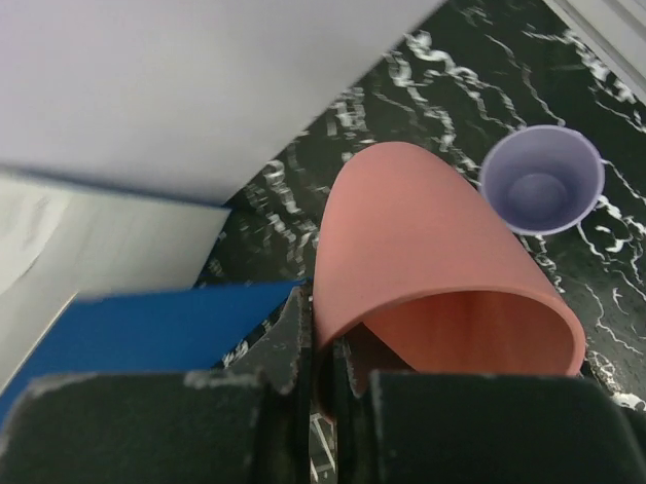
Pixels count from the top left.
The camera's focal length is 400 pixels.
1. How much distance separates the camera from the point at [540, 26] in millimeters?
432 millimetres
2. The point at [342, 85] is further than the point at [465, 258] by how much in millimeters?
438 millimetres
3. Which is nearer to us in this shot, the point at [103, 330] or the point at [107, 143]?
The point at [103, 330]
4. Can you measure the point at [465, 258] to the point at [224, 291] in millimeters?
366 millimetres
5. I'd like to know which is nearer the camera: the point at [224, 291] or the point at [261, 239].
The point at [224, 291]
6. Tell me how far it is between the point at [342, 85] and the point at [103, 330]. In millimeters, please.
398 millimetres
